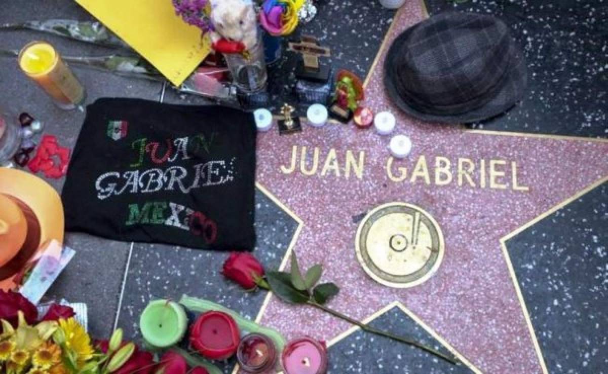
What distance is the small figurine at column 346, row 96 from the camera at? No need to be exact.
2.0 m
What is the depth value of the glass votive candle holder at column 51, row 74? No need to be exact.
2.0 m
Need the small figurine at column 346, row 96's length. No need to be exact.
0.1 m
Exceeds 0.03 m in width: the small figurine at column 346, row 96? Yes or no?
yes
